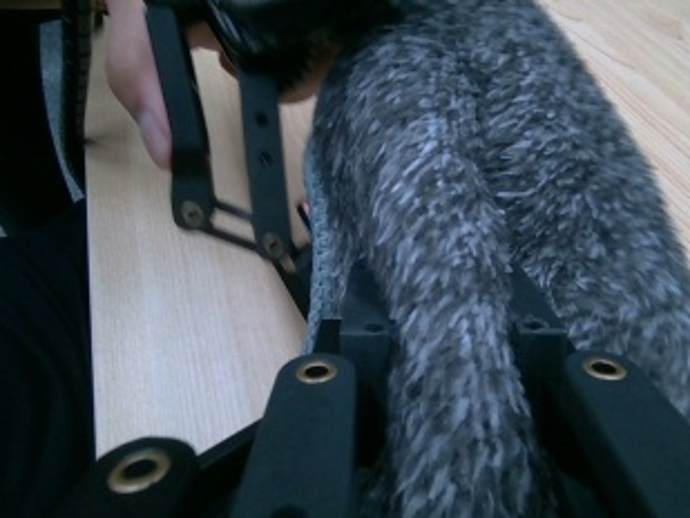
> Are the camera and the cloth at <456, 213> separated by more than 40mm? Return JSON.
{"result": true}
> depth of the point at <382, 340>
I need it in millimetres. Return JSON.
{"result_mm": 75}
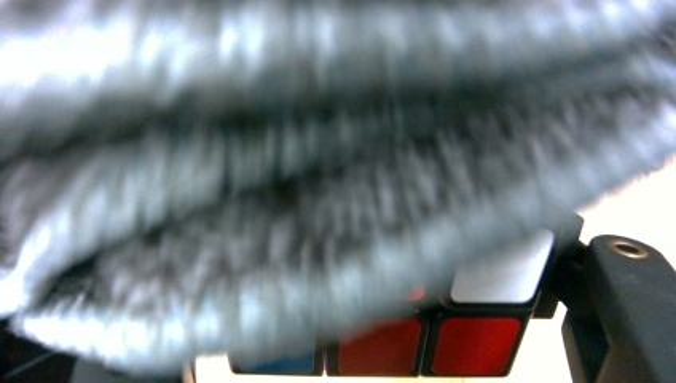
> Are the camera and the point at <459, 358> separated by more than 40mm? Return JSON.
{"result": true}
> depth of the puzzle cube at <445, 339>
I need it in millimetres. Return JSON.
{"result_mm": 71}
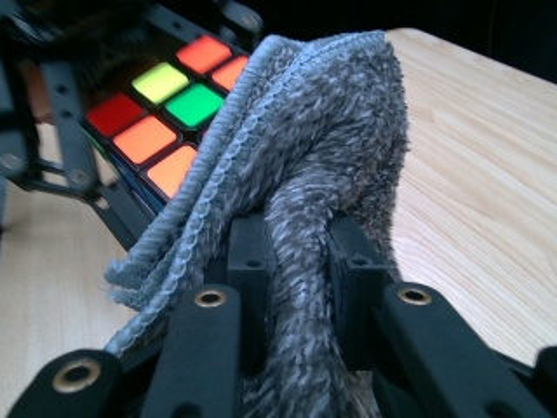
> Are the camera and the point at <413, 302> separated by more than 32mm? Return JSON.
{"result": true}
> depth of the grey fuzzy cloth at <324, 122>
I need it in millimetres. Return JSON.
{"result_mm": 96}
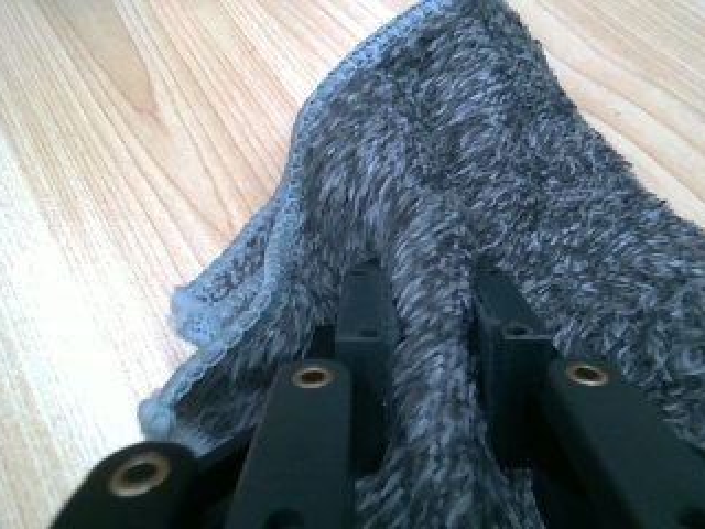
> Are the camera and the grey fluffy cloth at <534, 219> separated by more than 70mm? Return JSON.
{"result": true}
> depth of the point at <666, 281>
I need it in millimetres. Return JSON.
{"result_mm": 95}
